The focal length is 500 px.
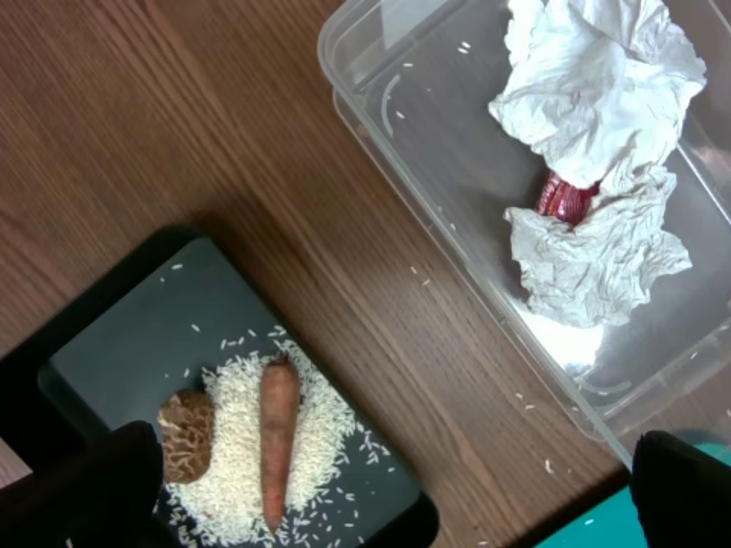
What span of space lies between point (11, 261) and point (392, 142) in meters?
0.28

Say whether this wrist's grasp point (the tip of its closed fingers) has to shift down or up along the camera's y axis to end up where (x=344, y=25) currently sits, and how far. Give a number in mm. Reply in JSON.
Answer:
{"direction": "up", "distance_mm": 153}

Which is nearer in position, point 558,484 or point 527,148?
point 527,148

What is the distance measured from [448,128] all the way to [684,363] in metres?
0.24

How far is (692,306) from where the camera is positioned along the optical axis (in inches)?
13.29

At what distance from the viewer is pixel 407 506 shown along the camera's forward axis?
363mm

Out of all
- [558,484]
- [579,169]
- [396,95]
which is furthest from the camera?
[558,484]

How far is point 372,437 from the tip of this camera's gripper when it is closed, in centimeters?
27.6

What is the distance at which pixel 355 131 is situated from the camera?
0.34m

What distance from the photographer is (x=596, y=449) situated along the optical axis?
0.36 metres

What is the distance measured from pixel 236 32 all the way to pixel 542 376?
1.046ft

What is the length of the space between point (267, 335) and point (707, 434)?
1.093ft

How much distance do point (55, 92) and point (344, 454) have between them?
0.32m

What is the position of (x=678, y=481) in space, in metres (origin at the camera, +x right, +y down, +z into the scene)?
(0.052, 0.034, 0.078)

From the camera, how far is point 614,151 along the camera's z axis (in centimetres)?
29.2

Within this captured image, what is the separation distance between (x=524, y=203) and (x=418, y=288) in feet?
0.31

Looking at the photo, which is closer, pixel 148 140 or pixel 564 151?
pixel 564 151

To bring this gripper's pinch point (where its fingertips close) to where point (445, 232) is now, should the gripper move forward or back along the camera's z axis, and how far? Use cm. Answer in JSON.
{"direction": "forward", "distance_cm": 24.6}

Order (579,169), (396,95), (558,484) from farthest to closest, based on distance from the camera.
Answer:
1. (558,484)
2. (396,95)
3. (579,169)

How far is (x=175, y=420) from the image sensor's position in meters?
0.33

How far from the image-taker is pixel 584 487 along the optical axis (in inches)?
14.13

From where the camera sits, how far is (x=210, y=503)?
364 mm

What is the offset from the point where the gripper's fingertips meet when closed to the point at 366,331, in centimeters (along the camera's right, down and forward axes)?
(-0.4, 0.7, 25.8)

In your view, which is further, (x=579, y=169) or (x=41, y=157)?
(x=41, y=157)

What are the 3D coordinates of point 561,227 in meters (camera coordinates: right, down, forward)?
(0.121, -0.029, 0.298)

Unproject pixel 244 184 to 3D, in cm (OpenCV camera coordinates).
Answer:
(-8.2, -6.1, 34.6)

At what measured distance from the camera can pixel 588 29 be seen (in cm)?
28.9
